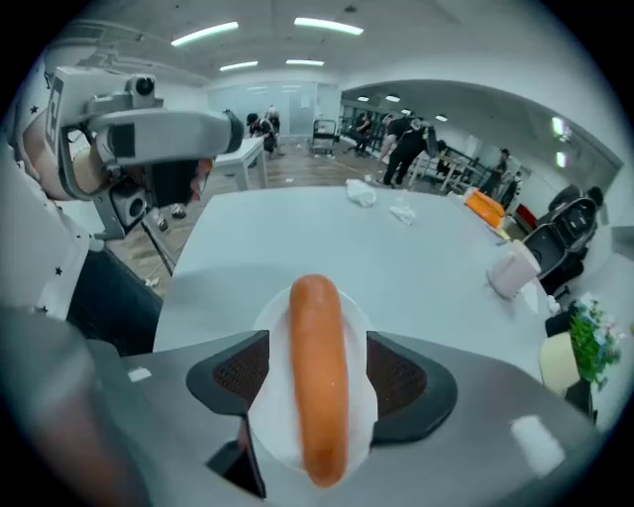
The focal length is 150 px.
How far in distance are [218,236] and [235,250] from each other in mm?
53

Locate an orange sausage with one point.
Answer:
(319, 375)

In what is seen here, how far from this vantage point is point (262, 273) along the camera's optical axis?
0.599ft

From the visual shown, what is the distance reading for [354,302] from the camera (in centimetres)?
15.6

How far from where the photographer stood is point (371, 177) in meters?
2.40

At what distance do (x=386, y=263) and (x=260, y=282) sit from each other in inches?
6.95

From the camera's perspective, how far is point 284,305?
151 mm

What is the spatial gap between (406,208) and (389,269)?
0.594 ft

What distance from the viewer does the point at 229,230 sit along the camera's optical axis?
0.770 feet

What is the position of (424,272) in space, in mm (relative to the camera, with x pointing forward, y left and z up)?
(202, -165, -29)

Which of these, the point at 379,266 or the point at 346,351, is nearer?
the point at 346,351

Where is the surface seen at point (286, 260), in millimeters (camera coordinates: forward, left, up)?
(199, 42, -9)

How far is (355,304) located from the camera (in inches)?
6.08

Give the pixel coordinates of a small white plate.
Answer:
(364,402)

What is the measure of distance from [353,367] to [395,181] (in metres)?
2.85

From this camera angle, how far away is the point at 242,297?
0.519 feet

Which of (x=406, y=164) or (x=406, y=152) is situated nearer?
(x=406, y=152)

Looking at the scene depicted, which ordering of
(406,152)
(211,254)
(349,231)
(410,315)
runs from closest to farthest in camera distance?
1. (410,315)
2. (211,254)
3. (349,231)
4. (406,152)

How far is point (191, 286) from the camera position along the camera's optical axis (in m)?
0.16
